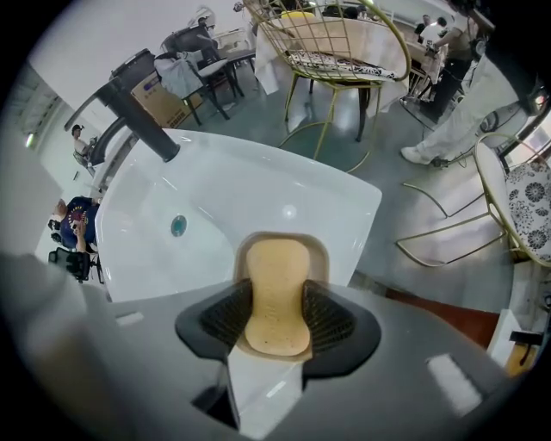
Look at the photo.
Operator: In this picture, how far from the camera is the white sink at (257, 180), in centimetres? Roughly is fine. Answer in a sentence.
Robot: From where the picture was taken, the white sink at (257, 180) is about 15 centimetres away.
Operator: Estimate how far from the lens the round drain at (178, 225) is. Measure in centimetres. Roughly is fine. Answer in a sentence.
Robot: From where the picture was taken, the round drain at (178, 225) is about 30 centimetres away.
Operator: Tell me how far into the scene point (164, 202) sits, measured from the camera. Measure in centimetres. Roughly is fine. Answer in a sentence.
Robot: The camera sees point (164, 202) at a depth of 32 centimetres.
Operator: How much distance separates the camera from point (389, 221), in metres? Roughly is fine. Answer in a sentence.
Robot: The distance from the camera to point (389, 221) is 0.56 metres.
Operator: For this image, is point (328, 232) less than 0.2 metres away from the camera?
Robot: yes
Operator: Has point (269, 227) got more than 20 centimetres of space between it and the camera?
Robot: no
